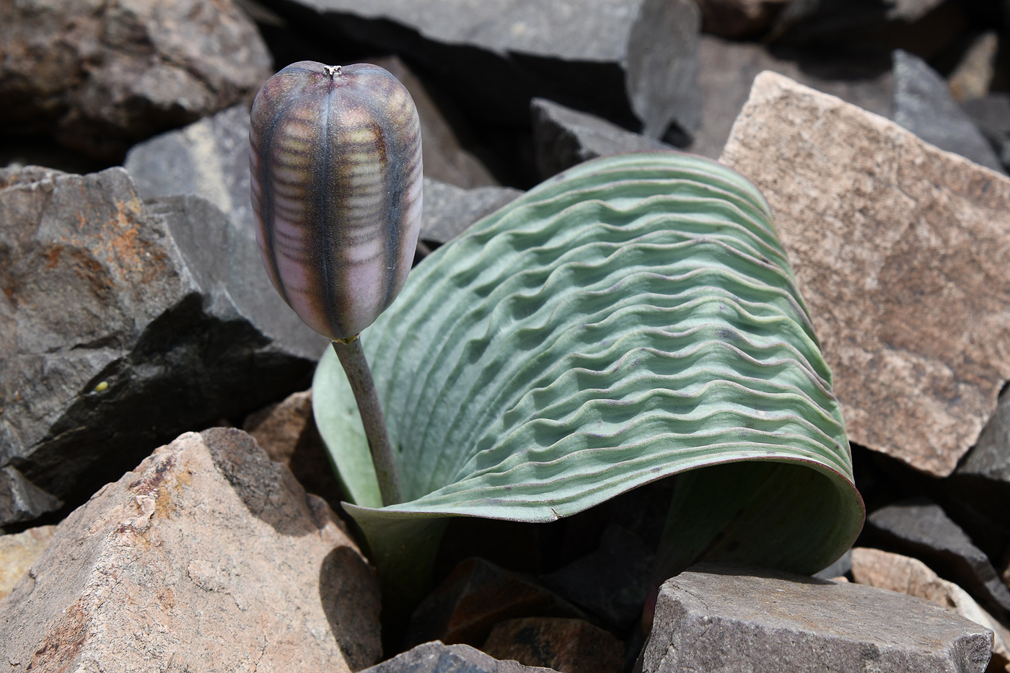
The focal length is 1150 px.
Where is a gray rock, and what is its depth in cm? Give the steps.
Position in the image: (578, 138)
Opposite edges: (533, 133), (676, 148)
Size in the image = √((676 - 533)² + (148 - 133)²) = 144 px
True size ≈ 2.1 cm
Distance from the camera = focal length × true size / size in the image = 1150 × 2.1 / 144 = 16.8 cm
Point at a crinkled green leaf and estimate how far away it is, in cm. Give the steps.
Position in the image: (604, 367)
Opposite edges: (313, 383), (822, 359)
Size in the image = √((822 - 313)² + (383 - 359)²) = 510 px
True size ≈ 5.3 cm
Distance from the camera = focal length × true size / size in the image = 1150 × 5.3 / 510 = 12.0 cm
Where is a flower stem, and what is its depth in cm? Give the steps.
Position in the image: (370, 418)
Opposite edges: (350, 339), (396, 502)
Size in the image = √((396 - 350)² + (502 - 339)²) = 169 px
True size ≈ 1.7 cm
Distance from the camera = focal length × true size / size in the image = 1150 × 1.7 / 169 = 11.6 cm
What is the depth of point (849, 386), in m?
0.144
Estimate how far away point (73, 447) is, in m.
0.129
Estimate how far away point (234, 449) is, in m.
0.122
